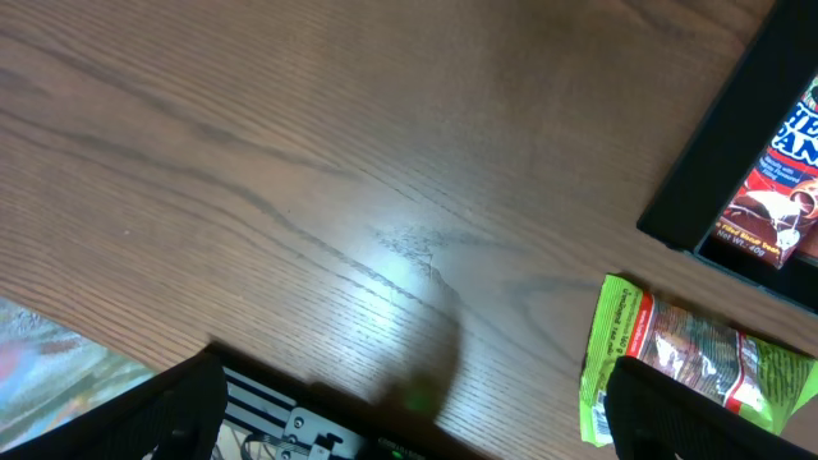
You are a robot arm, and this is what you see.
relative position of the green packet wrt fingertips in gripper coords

Right: 0.245 m / down: 0.149 m / forward: 0.145 m

